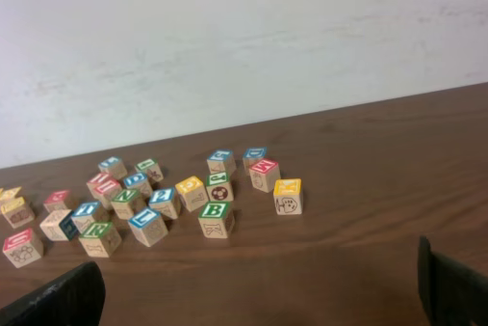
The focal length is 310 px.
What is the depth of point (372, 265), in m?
0.290
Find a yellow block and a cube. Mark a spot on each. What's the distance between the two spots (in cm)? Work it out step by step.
Yellow block: pixel (288, 187), depth: about 36.6 cm
Cube: pixel (146, 223), depth: about 35.9 cm
Offset across the image: about 16.8 cm
Depth offset = 36.6 - 35.9 = 0.7 cm
Distance = sqrt(offset across the image^2 + depth offset^2) = sqrt(16.8^2 + 0.7^2) = 16.8 cm
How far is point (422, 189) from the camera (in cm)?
36.5
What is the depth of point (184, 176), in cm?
49.4
